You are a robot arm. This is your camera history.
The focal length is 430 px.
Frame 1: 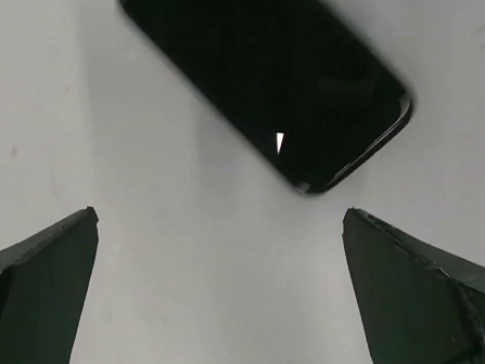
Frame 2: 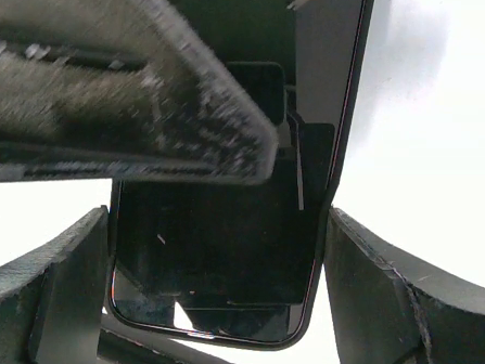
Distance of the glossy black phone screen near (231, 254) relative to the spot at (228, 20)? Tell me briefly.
8 cm
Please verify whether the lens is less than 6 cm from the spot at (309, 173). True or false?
false
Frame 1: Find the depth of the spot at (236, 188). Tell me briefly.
It's about 24 cm away.
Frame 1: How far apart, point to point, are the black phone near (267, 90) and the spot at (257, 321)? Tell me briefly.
That's roughly 14 cm.
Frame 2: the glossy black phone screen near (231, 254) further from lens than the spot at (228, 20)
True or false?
true
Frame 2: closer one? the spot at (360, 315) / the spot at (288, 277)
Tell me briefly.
The spot at (360, 315).
